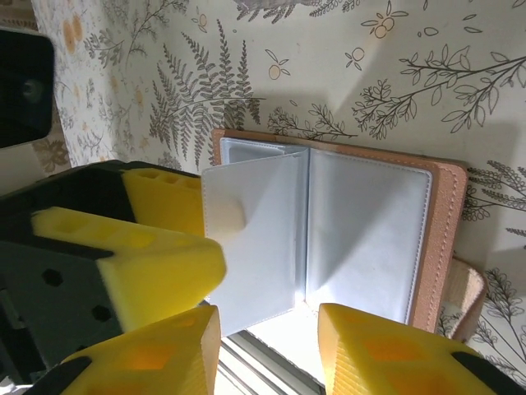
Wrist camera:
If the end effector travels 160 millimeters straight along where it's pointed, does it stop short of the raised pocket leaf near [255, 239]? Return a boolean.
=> False
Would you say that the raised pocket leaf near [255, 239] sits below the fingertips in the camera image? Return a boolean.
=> False
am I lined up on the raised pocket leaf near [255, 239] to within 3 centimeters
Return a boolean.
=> True
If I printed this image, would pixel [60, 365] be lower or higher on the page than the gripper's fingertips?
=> Lower
